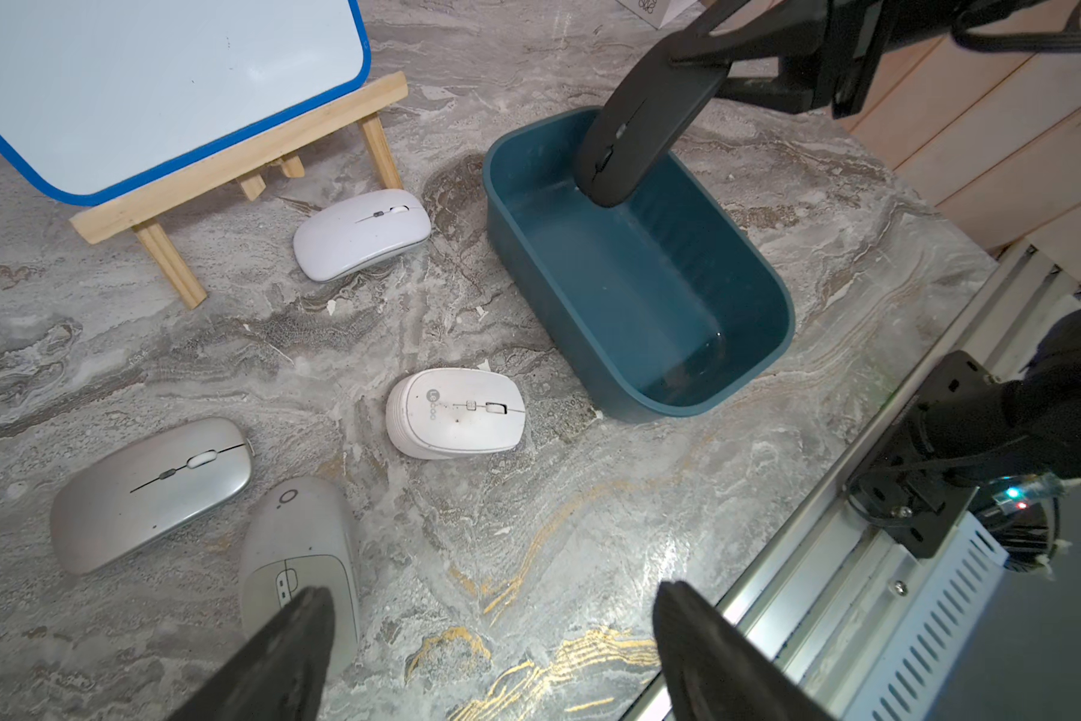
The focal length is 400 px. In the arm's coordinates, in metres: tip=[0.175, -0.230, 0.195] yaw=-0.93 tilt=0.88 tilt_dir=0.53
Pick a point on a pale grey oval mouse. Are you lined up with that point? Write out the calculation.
Pale grey oval mouse: at (296, 548)
Going straight down, the gripper lands at: (460, 568)
Gap right in the picture: about -0.092 m
Gap up in the picture: about 0.012 m
Picture right, in the arm's axes = (cos(yaw), sin(yaw)) = (cos(-0.93), sin(-0.93)) = (0.598, -0.802)
Picture up, in the arm's axes = (-sin(yaw), cos(yaw)) = (0.802, 0.598)
Move = gap right * picture right + gap up * picture up = -0.092 * (0.598, -0.802) + 0.012 * (0.802, 0.598) = (-0.045, 0.081) m
Goal = tip + move = (0.175, -0.230) + (-0.045, 0.081) = (0.130, -0.149) m
Length of the move = sqrt((-0.045)^2 + 0.081^2) = 0.093 m
Lined up (within 0.02 m)? 0.093 >= 0.02, so no
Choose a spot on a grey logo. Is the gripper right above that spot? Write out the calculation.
Grey logo: at (434, 396)
Going straight down, the gripper lands at: (460, 568)
Gap right in the picture: about -0.021 m
Gap up in the picture: about 0.098 m
Picture right, in the arm's axes = (cos(yaw), sin(yaw)) = (cos(-0.93), sin(-0.93)) = (0.598, -0.802)
Picture up, in the arm's axes = (-sin(yaw), cos(yaw)) = (0.802, 0.598)
Move = gap right * picture right + gap up * picture up = -0.021 * (0.598, -0.802) + 0.098 * (0.802, 0.598) = (0.066, 0.075) m
Goal = tip + move = (0.175, -0.230) + (0.066, 0.075) = (0.241, -0.155) m
Length of the move = sqrt(0.066^2 + 0.075^2) = 0.100 m
Lined up (within 0.02 m)? 0.100 >= 0.02, so no
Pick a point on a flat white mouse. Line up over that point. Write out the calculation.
Flat white mouse: at (362, 235)
Going straight down, the gripper lands at: (460, 568)
Gap right in the picture: about -0.083 m
Gap up in the picture: about 0.220 m
Picture right, in the arm's axes = (cos(yaw), sin(yaw)) = (cos(-0.93), sin(-0.93)) = (0.598, -0.802)
Picture up, in the arm's axes = (-sin(yaw), cos(yaw)) = (0.802, 0.598)
Move = gap right * picture right + gap up * picture up = -0.083 * (0.598, -0.802) + 0.220 * (0.802, 0.598) = (0.127, 0.198) m
Goal = tip + move = (0.175, -0.230) + (0.127, 0.198) = (0.302, -0.032) m
Length of the move = sqrt(0.127^2 + 0.198^2) = 0.235 m
Already lined up (within 0.02 m)? 0.235 >= 0.02, so no
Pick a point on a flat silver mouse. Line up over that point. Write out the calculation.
Flat silver mouse: at (152, 493)
Going straight down, the gripper lands at: (460, 568)
Gap right in the picture: about -0.184 m
Gap up in the picture: about 0.040 m
Picture right, in the arm's axes = (cos(yaw), sin(yaw)) = (cos(-0.93), sin(-0.93)) = (0.598, -0.802)
Picture up, in the arm's axes = (-sin(yaw), cos(yaw)) = (0.802, 0.598)
Move = gap right * picture right + gap up * picture up = -0.184 * (0.598, -0.802) + 0.040 * (0.802, 0.598) = (-0.078, 0.171) m
Goal = tip + move = (0.175, -0.230) + (-0.078, 0.171) = (0.097, -0.059) m
Length of the move = sqrt((-0.078)^2 + 0.171^2) = 0.188 m
Already lined up (within 0.02 m)? 0.188 >= 0.02, so no
